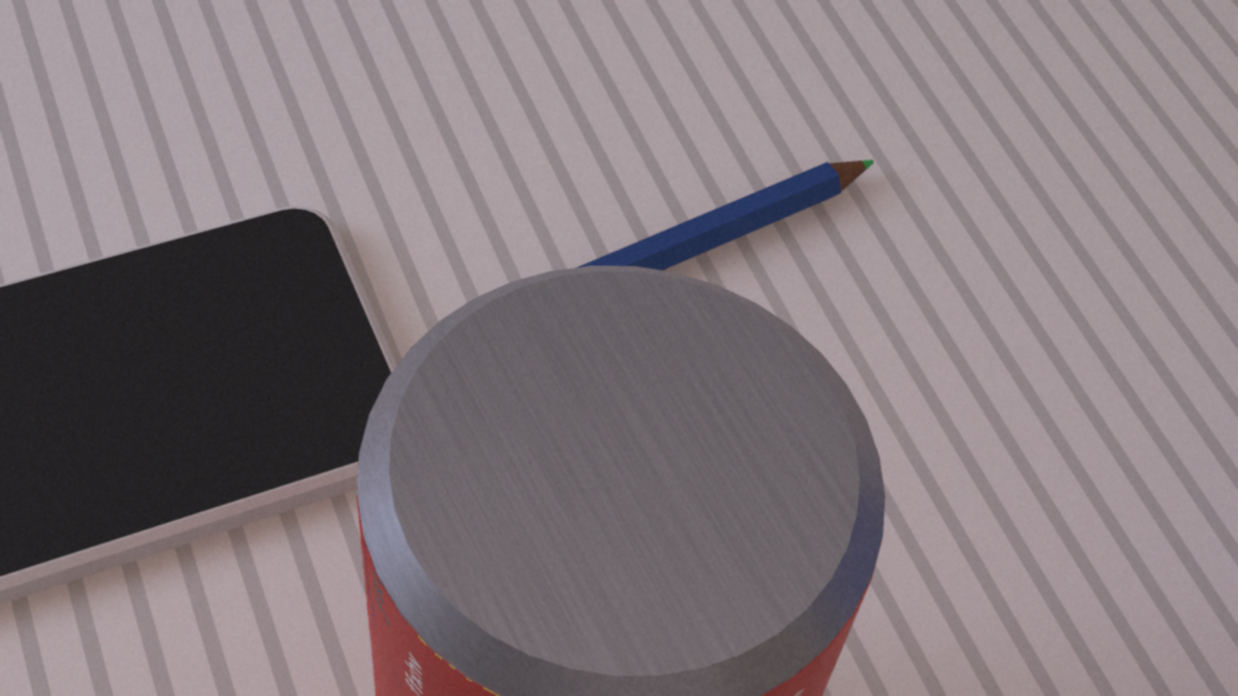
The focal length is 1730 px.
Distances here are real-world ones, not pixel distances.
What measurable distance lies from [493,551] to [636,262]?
6.97 inches

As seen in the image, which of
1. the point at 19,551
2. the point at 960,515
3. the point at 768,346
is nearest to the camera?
the point at 768,346

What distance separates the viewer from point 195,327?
0.356 m

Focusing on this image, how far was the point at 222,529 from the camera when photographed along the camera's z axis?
0.336 m

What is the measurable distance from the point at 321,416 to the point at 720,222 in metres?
0.099

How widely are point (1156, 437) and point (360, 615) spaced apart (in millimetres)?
172

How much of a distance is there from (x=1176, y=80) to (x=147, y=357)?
258mm

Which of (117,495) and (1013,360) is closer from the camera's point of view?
(117,495)

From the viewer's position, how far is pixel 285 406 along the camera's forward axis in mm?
347

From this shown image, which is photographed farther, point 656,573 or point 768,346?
point 768,346

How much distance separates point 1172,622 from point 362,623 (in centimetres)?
16.0

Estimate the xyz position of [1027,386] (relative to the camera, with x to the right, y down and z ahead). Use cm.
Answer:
(8.8, 0.8, 37.4)

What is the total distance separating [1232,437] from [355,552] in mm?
187

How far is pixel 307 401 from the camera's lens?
0.348 metres

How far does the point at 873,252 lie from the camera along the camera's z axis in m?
0.392

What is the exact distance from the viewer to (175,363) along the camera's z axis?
0.351m

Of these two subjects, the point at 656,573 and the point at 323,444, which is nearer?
the point at 656,573

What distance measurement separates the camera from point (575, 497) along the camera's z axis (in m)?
0.209

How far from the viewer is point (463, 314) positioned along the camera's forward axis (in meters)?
0.225

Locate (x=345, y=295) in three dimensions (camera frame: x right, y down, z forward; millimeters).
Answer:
(-58, -11, 364)

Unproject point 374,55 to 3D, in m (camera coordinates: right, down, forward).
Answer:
(-0.059, -0.070, 0.415)

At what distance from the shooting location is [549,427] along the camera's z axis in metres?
0.214

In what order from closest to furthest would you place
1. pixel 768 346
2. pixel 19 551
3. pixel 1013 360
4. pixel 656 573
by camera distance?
pixel 656 573
pixel 768 346
pixel 19 551
pixel 1013 360
